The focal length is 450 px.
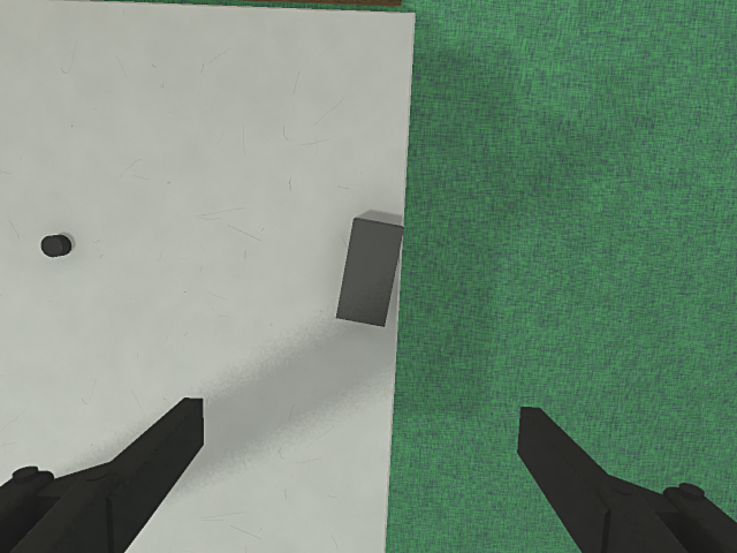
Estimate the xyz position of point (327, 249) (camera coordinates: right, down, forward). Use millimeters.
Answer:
(-37, -24, 403)

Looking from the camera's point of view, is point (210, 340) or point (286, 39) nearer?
point (286, 39)

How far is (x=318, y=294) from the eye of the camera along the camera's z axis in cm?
41.0

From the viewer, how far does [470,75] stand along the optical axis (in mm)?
1089

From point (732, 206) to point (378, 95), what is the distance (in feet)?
3.846

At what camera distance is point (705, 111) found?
1092mm

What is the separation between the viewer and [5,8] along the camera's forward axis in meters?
0.376

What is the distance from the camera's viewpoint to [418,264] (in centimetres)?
116.6

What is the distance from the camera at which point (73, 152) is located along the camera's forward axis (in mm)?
394

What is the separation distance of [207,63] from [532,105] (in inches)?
36.48

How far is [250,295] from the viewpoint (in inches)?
16.19

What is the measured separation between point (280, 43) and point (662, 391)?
1300 mm

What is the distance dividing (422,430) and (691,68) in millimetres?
1124

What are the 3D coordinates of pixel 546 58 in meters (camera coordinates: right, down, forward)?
(0.426, -0.523, 1.080)

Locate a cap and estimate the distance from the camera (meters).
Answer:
(55, 245), 0.395 meters

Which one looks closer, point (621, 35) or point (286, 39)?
point (286, 39)

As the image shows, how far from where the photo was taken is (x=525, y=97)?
3.593 ft

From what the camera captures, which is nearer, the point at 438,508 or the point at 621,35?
the point at 621,35

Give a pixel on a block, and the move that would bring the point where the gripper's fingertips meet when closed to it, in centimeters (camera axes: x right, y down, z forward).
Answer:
(370, 271), offset (0.4, -5.3, 22.2)
